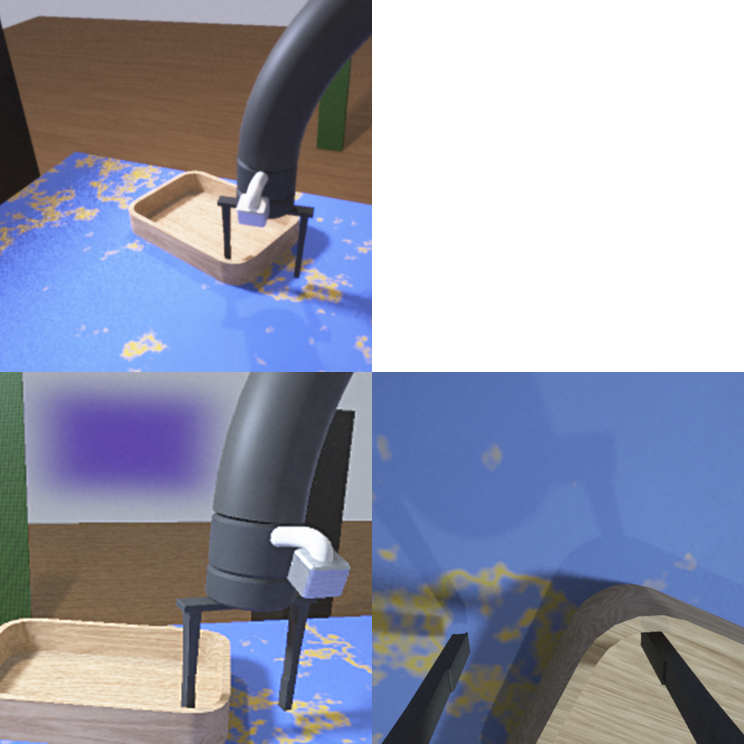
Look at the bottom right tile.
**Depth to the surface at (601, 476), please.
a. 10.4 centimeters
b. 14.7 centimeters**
b

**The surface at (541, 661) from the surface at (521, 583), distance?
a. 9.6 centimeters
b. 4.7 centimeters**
b

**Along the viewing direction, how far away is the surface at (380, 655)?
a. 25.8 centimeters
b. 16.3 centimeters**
b

